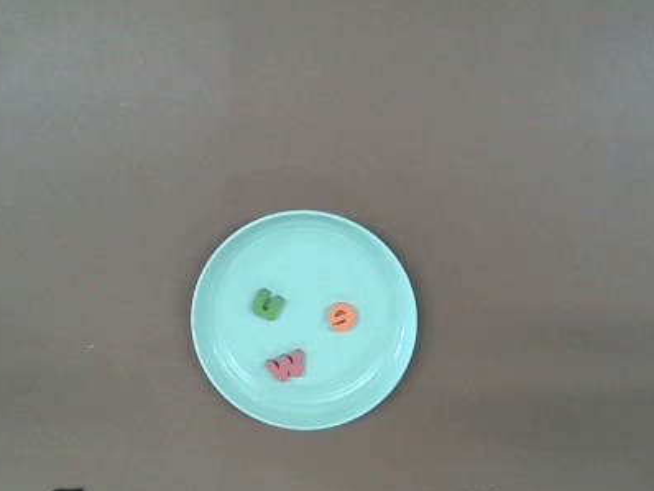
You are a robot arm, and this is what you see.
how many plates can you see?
just one
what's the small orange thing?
a toy letter e
Would the green plate at x=359, y=258 be more than 120 centimeters from the camera in this shot? Yes or no?
No
How far off is the point at x=451, y=468 from whoever took this picture (centimetres)? A rough figure will do.
59 centimeters
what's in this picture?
a round mint-green plate on a plain brown surface, holding three small toy letters: a green u, an orange e and a red w.
